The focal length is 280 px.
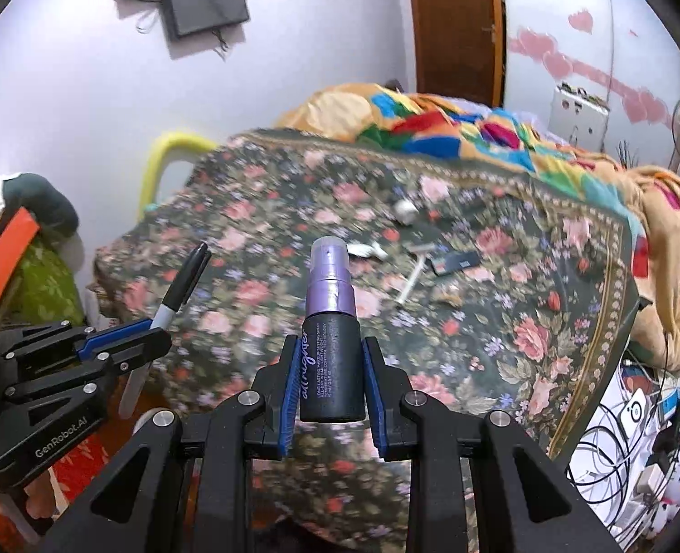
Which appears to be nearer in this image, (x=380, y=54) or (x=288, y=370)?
(x=288, y=370)

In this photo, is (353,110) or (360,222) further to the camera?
(353,110)

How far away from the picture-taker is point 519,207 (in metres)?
0.377

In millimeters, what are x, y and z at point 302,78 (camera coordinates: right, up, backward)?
(-216, 1208, -1384)

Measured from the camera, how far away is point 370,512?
0.210 metres

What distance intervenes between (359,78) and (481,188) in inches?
76.32

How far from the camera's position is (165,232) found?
19.68 inches

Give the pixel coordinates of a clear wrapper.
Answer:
(449, 294)

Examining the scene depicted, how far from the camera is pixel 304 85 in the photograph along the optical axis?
142.8cm

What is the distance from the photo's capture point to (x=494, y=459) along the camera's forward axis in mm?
52

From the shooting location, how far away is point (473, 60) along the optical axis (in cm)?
172.5

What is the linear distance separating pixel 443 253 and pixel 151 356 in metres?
0.385

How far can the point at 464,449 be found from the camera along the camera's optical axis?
6.4 cm

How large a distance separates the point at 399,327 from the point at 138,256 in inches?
19.70

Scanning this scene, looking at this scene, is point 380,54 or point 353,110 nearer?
point 353,110

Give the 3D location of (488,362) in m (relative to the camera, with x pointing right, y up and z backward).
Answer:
(0.174, -0.099, -0.282)

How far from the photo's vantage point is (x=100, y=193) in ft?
2.648

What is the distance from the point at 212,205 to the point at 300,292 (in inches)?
12.89
